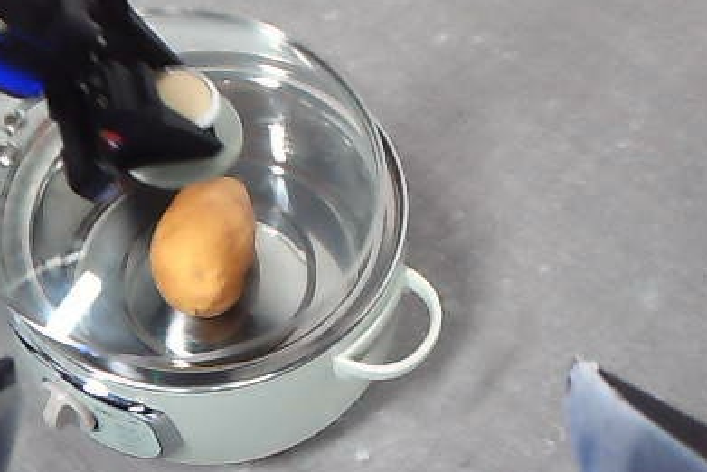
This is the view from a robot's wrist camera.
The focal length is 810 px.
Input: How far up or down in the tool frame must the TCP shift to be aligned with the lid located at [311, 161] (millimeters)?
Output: down by 89
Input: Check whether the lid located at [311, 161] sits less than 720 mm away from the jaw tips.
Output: yes
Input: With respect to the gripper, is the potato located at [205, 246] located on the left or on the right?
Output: left
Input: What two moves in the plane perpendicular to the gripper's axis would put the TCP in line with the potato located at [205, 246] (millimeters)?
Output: left by 55, down by 121
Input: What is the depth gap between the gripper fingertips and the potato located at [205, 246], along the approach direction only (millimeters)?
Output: 342
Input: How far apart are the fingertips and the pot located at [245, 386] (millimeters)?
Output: 290
